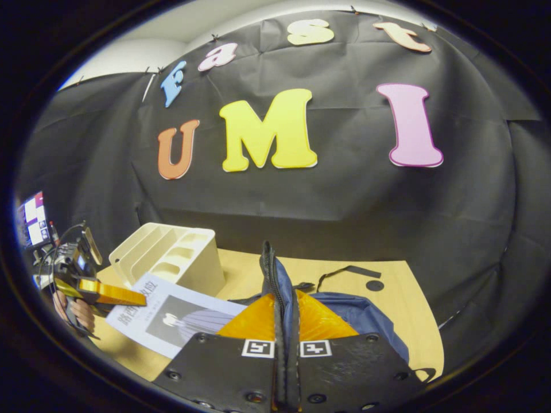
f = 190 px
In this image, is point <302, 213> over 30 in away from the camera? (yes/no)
No.
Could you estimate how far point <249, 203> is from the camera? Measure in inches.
25.6 in.
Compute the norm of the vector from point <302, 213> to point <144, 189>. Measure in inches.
38.9 in.
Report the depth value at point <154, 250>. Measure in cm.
46.2 cm.
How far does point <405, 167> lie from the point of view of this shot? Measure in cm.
40.8 cm.
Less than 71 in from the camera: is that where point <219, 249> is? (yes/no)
Yes.
